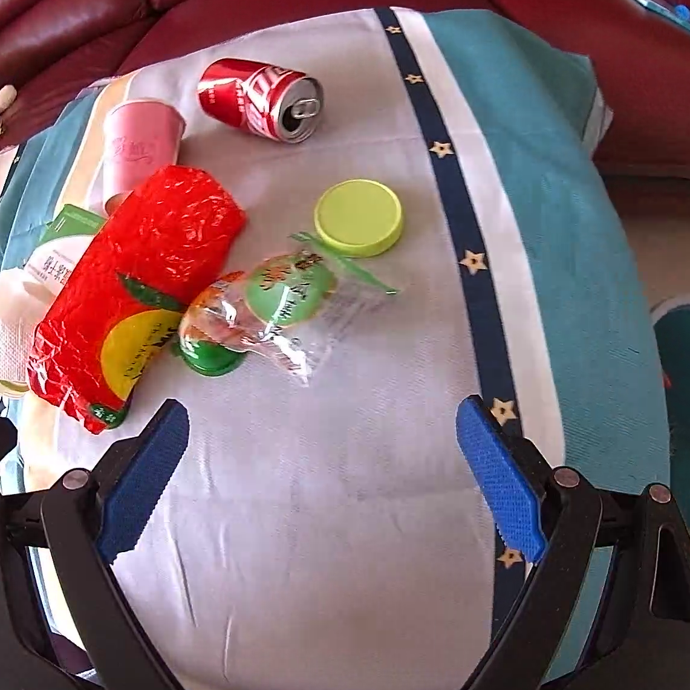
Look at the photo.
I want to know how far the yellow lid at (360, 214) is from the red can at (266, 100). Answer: 10.7 centimeters.
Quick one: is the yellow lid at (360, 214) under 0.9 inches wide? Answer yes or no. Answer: No.
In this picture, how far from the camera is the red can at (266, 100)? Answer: 23.0 centimeters.
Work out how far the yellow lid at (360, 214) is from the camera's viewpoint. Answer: 22.7 centimeters.
